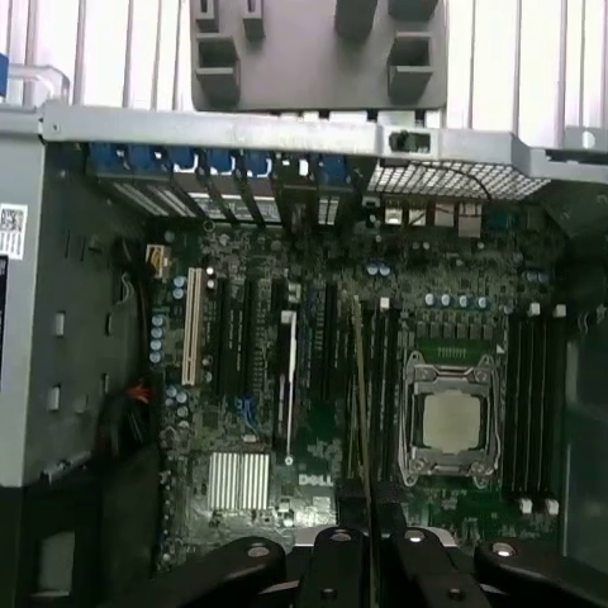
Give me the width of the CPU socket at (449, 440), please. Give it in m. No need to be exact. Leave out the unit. 0.07
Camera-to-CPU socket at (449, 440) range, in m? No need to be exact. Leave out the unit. 0.38
